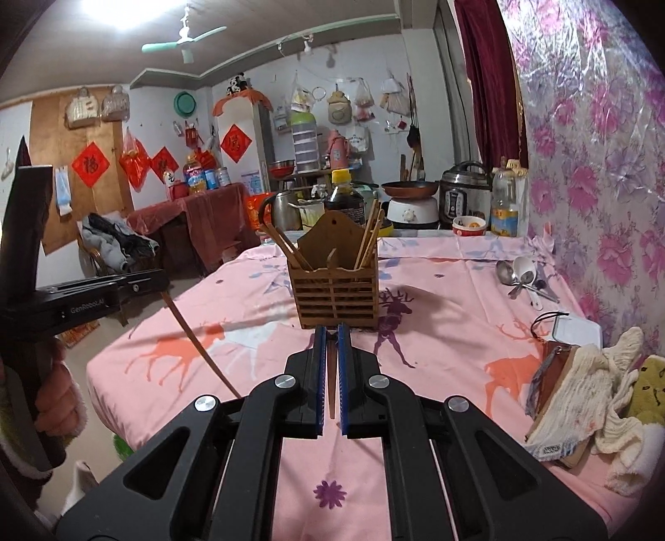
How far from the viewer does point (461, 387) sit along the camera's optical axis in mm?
275

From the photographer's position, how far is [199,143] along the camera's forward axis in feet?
8.823

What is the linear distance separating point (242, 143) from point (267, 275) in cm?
228.9

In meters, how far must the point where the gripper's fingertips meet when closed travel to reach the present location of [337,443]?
0.196

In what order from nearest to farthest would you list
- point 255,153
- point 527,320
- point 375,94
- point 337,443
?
point 337,443 → point 527,320 → point 375,94 → point 255,153

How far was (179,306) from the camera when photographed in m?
0.581

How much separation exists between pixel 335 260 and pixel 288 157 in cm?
259.4

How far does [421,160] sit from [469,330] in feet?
7.425

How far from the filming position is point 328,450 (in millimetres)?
230

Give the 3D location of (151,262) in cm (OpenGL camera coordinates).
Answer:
(-161.9, 3.2, -187.7)

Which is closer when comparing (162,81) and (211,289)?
(211,289)

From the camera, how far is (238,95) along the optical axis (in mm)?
2171

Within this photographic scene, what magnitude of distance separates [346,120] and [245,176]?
122.5 centimetres

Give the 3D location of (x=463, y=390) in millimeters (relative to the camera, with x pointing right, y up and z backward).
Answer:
(168, -160, -269)

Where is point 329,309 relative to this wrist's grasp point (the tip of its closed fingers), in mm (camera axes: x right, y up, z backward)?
(-7, -39, -310)

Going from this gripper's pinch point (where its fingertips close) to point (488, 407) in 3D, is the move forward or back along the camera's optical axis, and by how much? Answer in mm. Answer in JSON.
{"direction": "forward", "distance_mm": 106}

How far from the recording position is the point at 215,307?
56.0 cm

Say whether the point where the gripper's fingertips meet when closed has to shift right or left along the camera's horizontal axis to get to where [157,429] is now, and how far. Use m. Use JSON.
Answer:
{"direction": "left", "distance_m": 0.248}

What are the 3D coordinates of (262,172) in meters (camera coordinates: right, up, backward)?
(-0.738, 0.991, -2.495)

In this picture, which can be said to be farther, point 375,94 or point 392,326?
point 375,94

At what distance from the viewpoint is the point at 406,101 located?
205.9 centimetres

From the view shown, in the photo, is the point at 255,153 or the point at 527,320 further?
the point at 255,153

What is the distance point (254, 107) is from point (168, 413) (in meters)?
2.776

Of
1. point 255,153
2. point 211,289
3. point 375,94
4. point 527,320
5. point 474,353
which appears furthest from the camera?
point 255,153

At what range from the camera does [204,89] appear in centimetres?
248.0

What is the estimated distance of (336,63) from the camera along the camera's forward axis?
2.085m

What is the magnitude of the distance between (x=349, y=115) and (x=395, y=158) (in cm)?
64.3
